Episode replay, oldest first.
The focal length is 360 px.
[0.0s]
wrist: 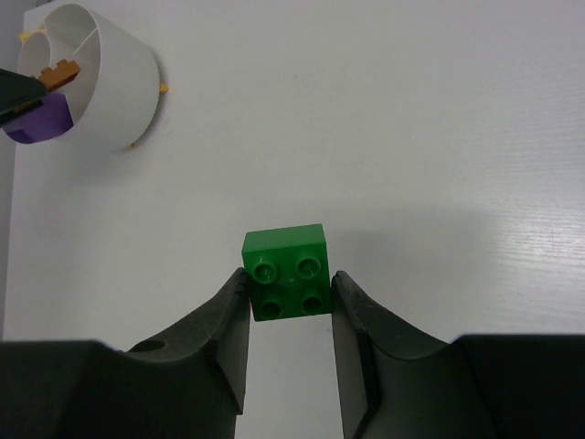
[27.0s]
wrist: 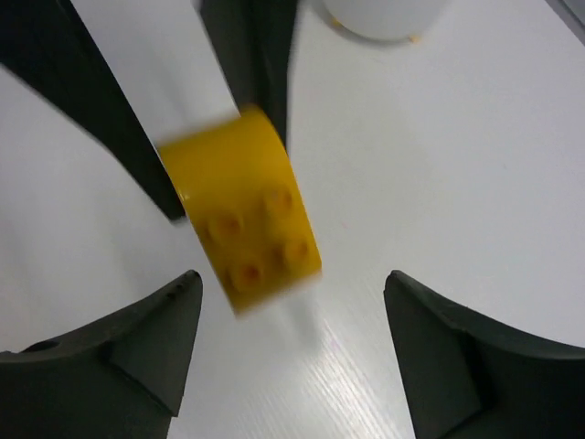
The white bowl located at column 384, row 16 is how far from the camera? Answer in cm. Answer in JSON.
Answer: {"value_cm": 34.6}
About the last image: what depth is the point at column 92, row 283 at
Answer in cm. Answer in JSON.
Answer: {"value_cm": 31.4}
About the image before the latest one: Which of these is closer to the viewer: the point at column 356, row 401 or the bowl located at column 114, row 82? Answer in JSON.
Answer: {"value": "point at column 356, row 401"}
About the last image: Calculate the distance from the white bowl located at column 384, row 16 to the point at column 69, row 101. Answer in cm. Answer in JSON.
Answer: {"value_cm": 35.0}
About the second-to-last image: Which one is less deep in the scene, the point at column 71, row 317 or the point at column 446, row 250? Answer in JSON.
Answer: {"value": "point at column 446, row 250"}
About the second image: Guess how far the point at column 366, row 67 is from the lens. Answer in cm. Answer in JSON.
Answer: {"value_cm": 38.7}
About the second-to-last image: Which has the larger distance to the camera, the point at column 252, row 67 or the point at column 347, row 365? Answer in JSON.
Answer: {"value": "point at column 252, row 67"}
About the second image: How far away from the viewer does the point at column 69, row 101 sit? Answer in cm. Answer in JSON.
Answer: {"value_cm": 7.3}
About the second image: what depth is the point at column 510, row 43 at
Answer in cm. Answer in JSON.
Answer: {"value_cm": 41.0}
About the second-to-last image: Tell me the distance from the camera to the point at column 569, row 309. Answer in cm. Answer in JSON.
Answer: {"value_cm": 25.5}
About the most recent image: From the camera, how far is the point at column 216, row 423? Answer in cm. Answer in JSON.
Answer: {"value_cm": 29.5}
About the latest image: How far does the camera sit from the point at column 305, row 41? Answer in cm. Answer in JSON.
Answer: {"value_cm": 38.9}
